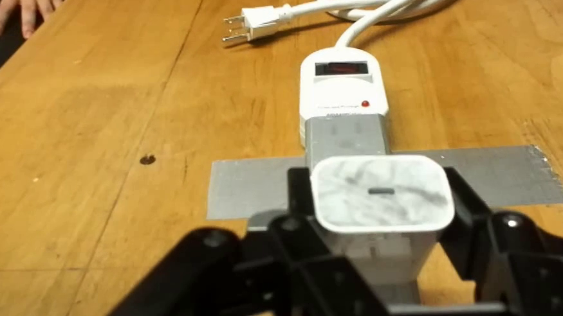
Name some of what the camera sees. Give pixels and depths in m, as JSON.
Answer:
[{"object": "socket bar", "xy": [343, 88], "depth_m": 0.282}]

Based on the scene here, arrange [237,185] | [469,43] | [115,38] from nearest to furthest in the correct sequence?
[237,185] < [469,43] < [115,38]

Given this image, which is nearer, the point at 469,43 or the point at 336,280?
the point at 336,280

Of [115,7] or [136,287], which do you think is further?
[115,7]

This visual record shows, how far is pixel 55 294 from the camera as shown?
220mm

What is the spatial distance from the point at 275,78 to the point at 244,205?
0.14m

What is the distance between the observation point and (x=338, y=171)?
6.24 inches

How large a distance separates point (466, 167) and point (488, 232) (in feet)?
0.47

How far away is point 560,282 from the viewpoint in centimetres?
9.7

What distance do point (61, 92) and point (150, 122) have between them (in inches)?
3.70

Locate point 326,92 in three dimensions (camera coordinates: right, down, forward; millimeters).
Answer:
(27, -39, 281)

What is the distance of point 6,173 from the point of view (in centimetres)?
30.0

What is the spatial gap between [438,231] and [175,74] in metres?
0.29

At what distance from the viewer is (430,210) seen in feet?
0.48

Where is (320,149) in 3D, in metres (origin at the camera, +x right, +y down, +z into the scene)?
(0.020, -0.004, 0.245)

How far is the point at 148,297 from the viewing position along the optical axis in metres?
0.09

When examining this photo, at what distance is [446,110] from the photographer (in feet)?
1.02

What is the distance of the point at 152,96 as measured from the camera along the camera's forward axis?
1.183 ft
